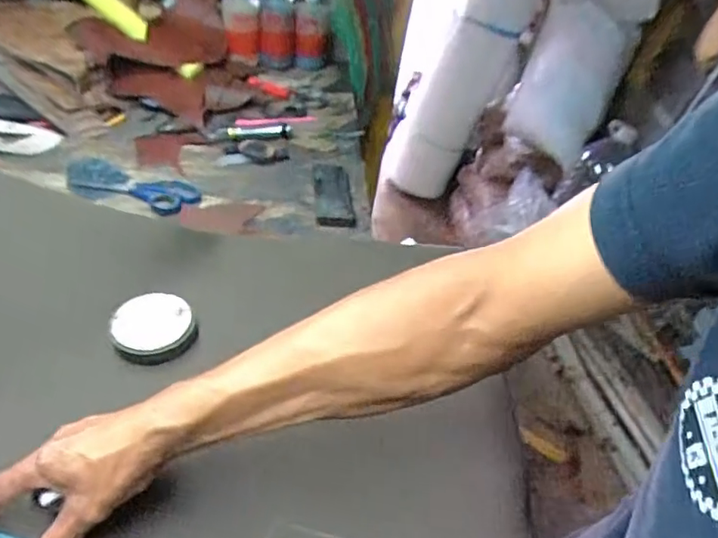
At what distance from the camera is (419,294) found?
0.347 metres

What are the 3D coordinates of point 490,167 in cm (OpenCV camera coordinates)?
(50.2, -38.7, 214.3)

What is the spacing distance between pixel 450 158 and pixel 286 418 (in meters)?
2.022

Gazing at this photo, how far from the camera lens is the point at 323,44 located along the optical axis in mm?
1195

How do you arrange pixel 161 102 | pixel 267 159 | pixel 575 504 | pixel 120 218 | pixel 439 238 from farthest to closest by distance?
pixel 439 238 > pixel 575 504 > pixel 161 102 > pixel 267 159 > pixel 120 218

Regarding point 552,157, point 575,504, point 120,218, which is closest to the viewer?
point 120,218

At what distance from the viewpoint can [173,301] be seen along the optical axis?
569 millimetres

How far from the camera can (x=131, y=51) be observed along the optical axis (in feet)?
3.558

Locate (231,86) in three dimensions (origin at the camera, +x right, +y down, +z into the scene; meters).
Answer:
(-0.237, -0.339, 1.045)

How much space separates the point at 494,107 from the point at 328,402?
80.12 inches

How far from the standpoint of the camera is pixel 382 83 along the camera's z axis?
4.145 ft

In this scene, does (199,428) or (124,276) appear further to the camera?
(124,276)

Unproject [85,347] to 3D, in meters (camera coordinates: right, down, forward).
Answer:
(-0.329, 0.094, 0.676)

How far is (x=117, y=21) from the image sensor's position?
1036 millimetres

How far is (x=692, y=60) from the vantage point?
1.699 meters

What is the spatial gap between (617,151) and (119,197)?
1483 mm

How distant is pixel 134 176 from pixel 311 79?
49.6cm

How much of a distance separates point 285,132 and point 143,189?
301mm

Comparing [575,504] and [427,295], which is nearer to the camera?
[427,295]

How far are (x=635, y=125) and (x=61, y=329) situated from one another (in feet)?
5.340

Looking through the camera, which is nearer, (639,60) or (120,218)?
(120,218)

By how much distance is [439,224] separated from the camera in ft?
7.370

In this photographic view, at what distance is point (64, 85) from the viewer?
2.942 feet
